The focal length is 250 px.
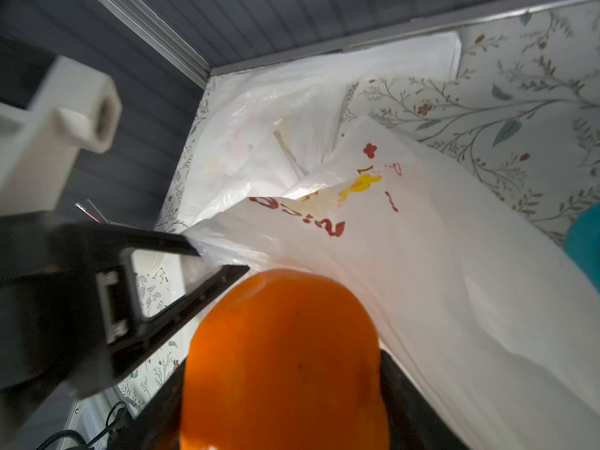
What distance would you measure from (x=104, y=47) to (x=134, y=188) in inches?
11.36

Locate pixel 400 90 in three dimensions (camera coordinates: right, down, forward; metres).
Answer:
(0.135, -0.169, 0.340)

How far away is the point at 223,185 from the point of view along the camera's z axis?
0.49m

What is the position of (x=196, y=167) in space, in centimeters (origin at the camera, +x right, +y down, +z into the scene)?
(-23.5, -12.3, 56.1)

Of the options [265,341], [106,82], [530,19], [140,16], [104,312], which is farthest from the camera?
[140,16]

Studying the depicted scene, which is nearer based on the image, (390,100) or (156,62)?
(390,100)

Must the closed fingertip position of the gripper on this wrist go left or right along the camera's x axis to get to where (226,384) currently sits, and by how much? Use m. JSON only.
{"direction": "left", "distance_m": 0.018}

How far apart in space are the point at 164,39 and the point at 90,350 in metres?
0.73

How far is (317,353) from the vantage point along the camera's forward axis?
7.9cm

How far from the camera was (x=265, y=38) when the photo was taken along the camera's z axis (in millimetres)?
519

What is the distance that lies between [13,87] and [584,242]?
285 mm

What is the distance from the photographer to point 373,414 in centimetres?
7.9

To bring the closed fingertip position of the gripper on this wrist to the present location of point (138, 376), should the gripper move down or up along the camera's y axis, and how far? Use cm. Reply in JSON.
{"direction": "down", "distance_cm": 23.6}

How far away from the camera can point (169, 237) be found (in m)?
0.13

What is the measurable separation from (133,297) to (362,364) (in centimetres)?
10.1

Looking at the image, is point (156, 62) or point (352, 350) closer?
point (352, 350)

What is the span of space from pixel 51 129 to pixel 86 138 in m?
0.02

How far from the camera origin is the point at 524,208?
245 millimetres

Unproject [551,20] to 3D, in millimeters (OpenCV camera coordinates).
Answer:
(263, -199, 268)

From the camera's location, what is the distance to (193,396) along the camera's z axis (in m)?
0.07

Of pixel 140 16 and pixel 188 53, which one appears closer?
pixel 140 16

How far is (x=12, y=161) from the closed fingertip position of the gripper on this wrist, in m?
0.13

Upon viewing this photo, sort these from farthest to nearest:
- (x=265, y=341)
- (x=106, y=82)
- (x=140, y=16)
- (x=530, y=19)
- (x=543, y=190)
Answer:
1. (x=140, y=16)
2. (x=530, y=19)
3. (x=543, y=190)
4. (x=106, y=82)
5. (x=265, y=341)

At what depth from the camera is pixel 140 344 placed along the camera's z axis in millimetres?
112

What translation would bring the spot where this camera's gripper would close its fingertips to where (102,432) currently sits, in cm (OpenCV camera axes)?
(-39.0, 33.6, 39.9)

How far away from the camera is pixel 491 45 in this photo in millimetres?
293

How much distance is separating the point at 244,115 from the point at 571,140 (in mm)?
448
